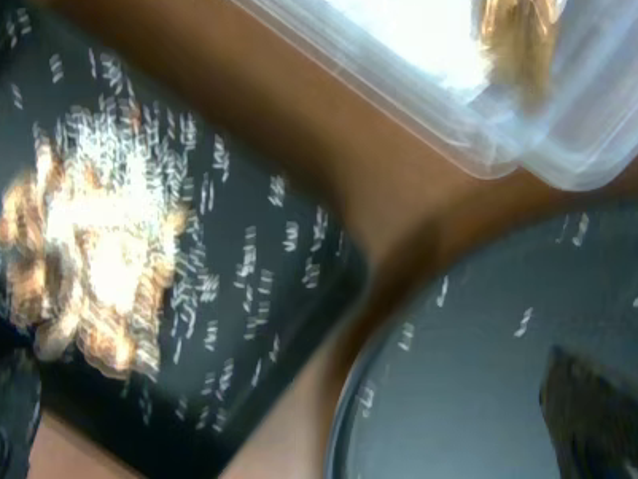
The tub at pixel column 613, row 81: how do the jaws need to move on all three axes to get there, in mm? A rough figure will do. Answer in a sentence.
Answer: You'd move 182 millimetres to the right, 1 millimetre up and 221 millimetres forward.
How far forward must the end effector still travel before its fingertips draw level with the scraps at pixel column 88, row 225, in mm? A rough figure will do. Tell me briefly.
Answer: 198 millimetres more.
Tell me if the scraps at pixel column 88, row 225 is further right than the fingers.
Answer: Nope.
